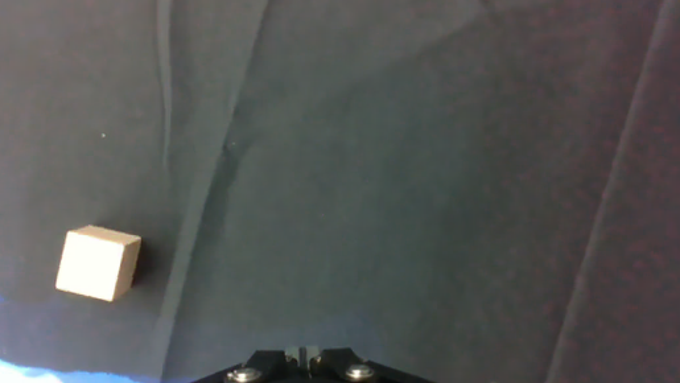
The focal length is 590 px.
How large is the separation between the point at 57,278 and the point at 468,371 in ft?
0.775

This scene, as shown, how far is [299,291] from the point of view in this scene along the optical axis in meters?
0.331

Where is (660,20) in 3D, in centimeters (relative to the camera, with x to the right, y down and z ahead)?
(16.5, -8.8, 31.7)

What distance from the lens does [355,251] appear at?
32.9 cm

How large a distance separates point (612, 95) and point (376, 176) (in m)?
0.129

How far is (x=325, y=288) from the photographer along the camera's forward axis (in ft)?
1.084

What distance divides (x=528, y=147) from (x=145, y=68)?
212 mm

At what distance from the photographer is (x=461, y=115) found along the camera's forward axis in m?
0.322

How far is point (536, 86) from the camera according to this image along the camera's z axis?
320 mm

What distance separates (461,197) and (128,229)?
0.608 feet

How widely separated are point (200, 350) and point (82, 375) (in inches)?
2.77

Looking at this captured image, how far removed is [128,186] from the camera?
0.330m

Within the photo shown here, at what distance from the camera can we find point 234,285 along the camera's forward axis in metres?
0.332

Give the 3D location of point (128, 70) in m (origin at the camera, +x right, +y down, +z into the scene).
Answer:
(-0.116, -0.067, 0.325)

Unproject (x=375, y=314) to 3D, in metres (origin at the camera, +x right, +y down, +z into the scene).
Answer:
(0.020, 0.068, 0.331)

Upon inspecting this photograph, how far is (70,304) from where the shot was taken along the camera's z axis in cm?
33.5

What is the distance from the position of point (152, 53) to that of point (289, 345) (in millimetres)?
179

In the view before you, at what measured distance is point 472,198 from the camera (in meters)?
0.325
